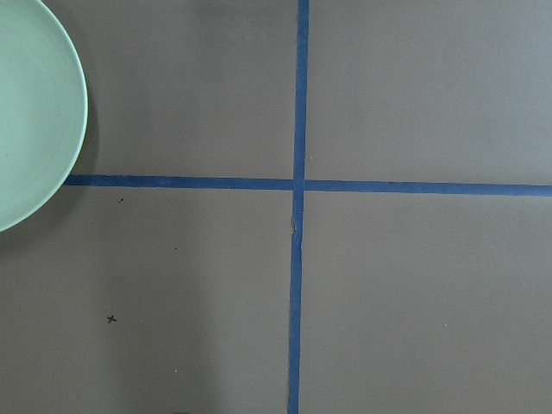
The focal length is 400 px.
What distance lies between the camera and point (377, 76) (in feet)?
1.230

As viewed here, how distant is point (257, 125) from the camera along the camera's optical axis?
1.206 ft

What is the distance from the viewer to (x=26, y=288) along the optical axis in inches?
13.97

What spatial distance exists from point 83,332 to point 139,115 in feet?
0.664

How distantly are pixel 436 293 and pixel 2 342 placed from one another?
402 millimetres

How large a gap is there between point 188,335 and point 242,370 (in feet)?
0.198

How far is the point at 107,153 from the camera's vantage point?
358mm

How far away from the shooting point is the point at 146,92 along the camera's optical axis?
0.360 meters

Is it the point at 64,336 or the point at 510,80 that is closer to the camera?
the point at 64,336

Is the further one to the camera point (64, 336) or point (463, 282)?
point (463, 282)

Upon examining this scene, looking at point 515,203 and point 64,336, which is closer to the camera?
point 64,336

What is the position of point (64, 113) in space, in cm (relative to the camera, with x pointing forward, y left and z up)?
(34.3, 18.3, 8.0)

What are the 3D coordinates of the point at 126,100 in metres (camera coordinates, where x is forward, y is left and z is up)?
(0.359, 0.136, 0.095)

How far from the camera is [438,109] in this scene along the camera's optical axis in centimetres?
38.0

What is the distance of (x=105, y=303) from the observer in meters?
0.360

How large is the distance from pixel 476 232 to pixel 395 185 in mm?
93

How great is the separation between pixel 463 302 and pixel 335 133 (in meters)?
0.204

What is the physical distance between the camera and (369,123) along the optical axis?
375mm

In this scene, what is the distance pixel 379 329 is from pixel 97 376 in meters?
0.263

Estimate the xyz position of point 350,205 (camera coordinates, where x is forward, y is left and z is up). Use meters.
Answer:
(0.375, -0.069, 0.000)

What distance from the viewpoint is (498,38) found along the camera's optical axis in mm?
383
